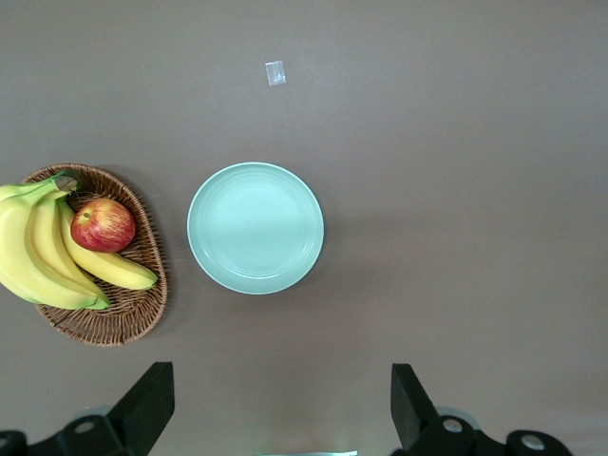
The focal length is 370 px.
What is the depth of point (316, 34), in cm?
49.9
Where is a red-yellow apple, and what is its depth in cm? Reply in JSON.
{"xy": [102, 227], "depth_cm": 47.9}
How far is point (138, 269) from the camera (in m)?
0.531
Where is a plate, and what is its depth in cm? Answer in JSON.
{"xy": [254, 214], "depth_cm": 55.1}
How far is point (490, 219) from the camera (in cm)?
55.9
